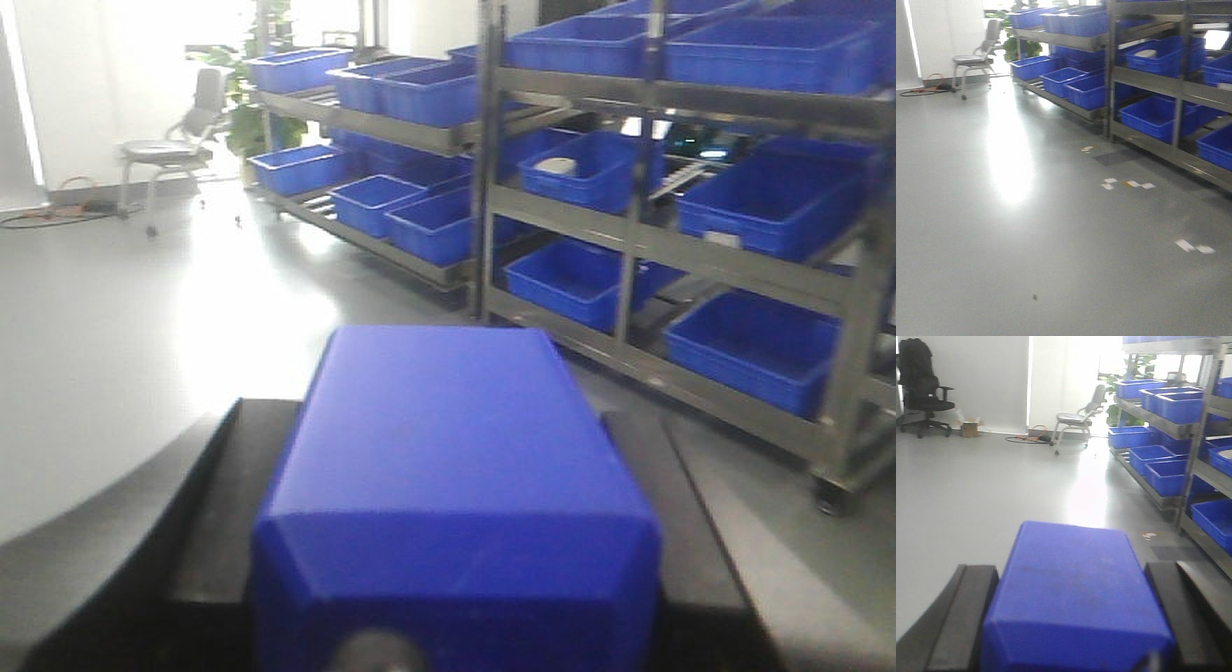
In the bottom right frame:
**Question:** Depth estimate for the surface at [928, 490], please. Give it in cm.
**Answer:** 278.3 cm

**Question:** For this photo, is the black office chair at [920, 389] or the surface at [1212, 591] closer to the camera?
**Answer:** the surface at [1212, 591]

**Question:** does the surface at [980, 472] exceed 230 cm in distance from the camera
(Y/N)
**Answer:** Y

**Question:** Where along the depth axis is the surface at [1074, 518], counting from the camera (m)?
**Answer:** 2.527 m

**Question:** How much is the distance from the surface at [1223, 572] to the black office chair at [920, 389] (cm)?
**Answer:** 378.6 cm

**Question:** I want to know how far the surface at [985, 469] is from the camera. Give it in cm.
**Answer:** 339.0 cm

